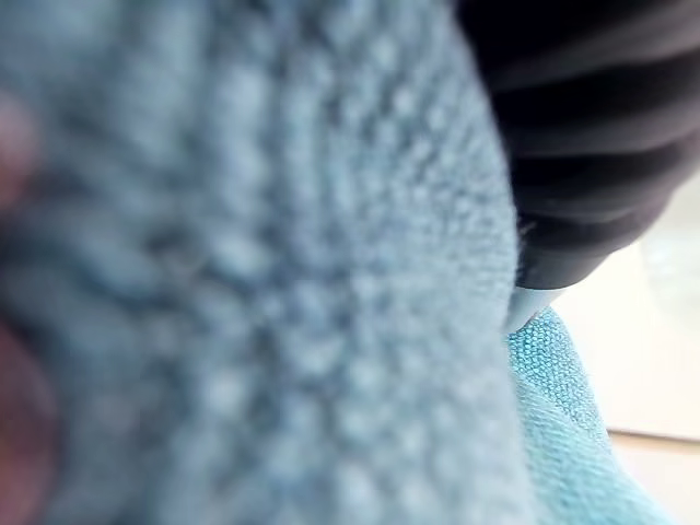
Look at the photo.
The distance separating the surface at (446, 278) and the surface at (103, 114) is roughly four centimetres.
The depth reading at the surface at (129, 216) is three centimetres.
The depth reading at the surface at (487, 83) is five centimetres.
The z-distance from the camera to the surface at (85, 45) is three centimetres.
